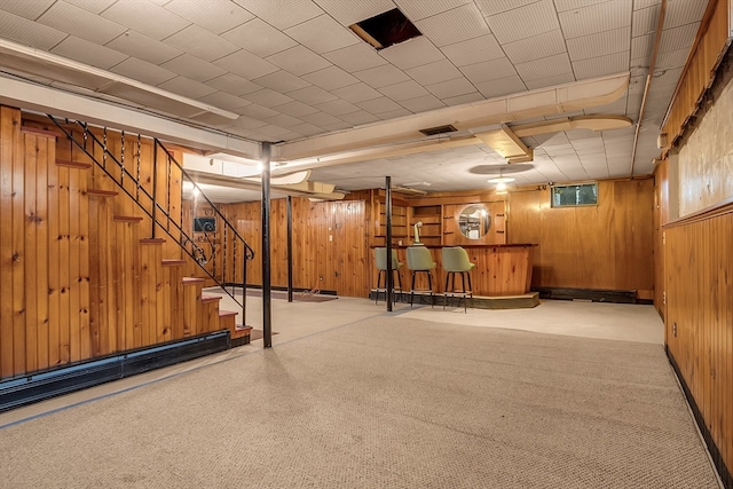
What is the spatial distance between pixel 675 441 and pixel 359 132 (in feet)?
11.9

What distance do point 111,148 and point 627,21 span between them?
15.1 feet

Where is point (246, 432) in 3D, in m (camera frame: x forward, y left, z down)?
(2.47, 0.74, 1.16)

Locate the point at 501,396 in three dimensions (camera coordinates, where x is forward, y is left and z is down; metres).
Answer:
(3.01, -1.01, 1.15)

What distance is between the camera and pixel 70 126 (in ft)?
12.9

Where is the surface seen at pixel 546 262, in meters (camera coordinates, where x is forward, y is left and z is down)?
(8.71, -3.92, 0.40)

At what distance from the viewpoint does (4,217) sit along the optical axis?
296 centimetres

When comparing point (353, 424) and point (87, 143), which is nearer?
point (353, 424)

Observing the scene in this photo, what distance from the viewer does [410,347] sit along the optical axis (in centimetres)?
443

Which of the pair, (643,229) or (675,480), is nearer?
(675,480)

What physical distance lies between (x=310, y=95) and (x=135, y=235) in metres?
2.09

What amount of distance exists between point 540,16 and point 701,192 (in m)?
1.77

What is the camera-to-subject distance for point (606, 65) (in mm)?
2934

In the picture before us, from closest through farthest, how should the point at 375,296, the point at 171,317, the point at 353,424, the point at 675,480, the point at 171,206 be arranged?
the point at 675,480 < the point at 353,424 < the point at 171,317 < the point at 171,206 < the point at 375,296

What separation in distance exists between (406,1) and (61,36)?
6.81ft

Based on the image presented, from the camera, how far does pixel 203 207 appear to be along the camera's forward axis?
443 inches

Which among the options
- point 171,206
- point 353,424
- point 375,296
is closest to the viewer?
point 353,424

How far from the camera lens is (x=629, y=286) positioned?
25.7 feet

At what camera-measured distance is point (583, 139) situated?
4957 millimetres

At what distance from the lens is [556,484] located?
190 centimetres

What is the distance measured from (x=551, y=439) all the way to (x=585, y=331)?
3364 millimetres

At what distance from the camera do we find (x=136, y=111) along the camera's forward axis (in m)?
3.59

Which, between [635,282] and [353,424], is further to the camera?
[635,282]
